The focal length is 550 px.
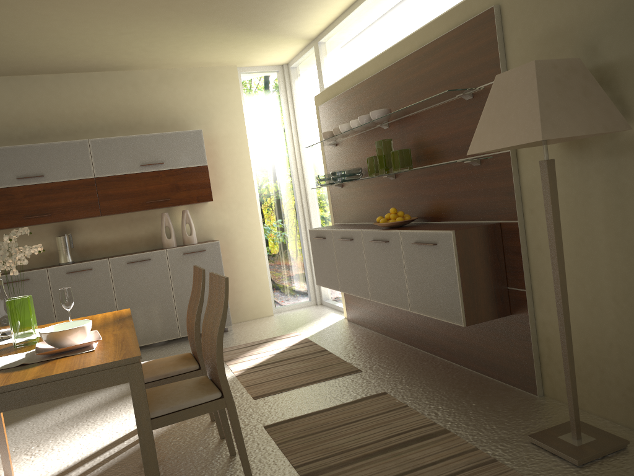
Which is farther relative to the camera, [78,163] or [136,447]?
[78,163]

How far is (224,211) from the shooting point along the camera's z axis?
252 inches

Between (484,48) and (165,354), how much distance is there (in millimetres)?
4062

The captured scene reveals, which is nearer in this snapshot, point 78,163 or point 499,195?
point 499,195

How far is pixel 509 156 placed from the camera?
3136mm

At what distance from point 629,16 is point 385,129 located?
7.24 feet

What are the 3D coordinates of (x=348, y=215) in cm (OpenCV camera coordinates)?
(31, -22, 537)

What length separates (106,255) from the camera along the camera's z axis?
596 centimetres

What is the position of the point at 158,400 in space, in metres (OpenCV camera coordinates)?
(-0.76, 0.78, 2.64)

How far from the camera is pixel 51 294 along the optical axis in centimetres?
547

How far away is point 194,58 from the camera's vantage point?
19.4ft

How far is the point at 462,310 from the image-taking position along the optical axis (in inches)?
127

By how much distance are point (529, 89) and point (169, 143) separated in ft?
14.2

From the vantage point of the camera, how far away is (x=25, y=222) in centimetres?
538

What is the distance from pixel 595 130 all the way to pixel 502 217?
103 centimetres

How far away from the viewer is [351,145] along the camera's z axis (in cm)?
504

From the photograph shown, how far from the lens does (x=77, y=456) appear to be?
10.8 feet

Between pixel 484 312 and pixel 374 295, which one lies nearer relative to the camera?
pixel 484 312

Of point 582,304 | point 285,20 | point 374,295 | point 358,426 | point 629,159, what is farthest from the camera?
point 285,20

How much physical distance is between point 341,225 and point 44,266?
10.3 feet

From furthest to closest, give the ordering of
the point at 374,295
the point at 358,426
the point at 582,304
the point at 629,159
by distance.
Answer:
the point at 374,295, the point at 358,426, the point at 582,304, the point at 629,159

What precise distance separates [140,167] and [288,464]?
387 cm

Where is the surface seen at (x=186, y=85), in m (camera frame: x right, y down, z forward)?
(-1.48, -1.72, 6.23)
